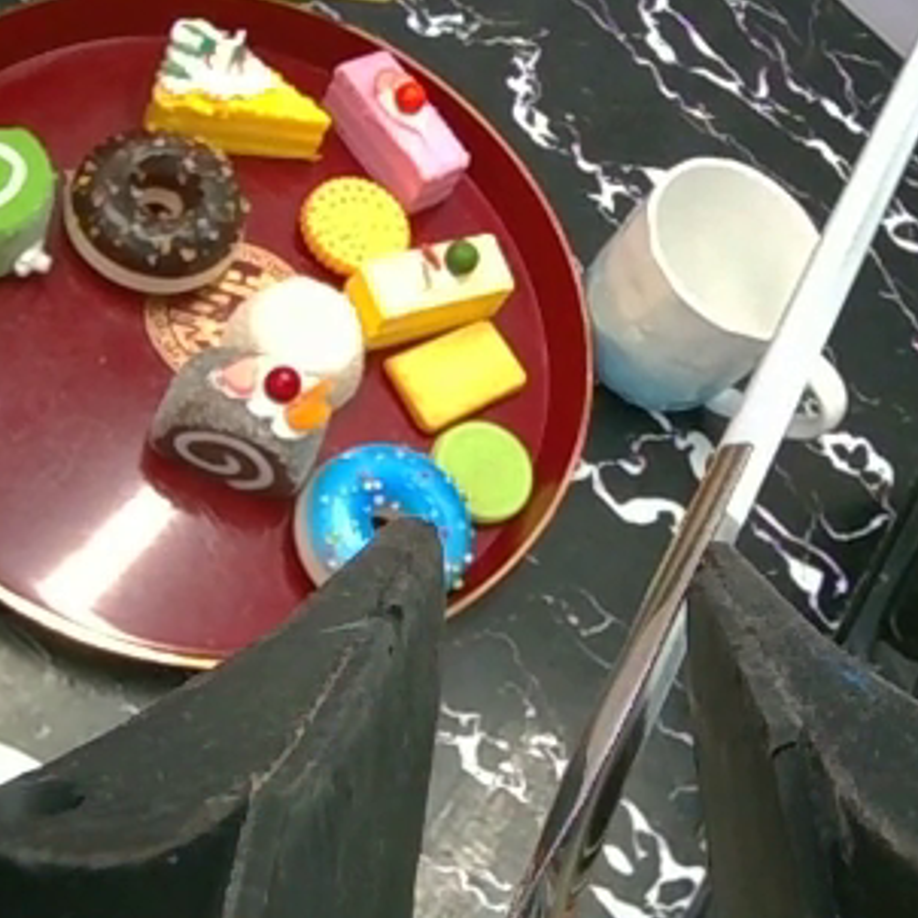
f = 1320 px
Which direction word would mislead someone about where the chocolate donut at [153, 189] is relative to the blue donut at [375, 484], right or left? right
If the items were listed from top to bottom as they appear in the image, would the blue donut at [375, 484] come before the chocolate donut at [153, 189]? no
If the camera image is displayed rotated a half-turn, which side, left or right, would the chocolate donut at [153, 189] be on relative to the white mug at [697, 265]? right
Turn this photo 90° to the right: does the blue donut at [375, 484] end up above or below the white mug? above
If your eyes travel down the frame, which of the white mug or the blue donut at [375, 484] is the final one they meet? the blue donut
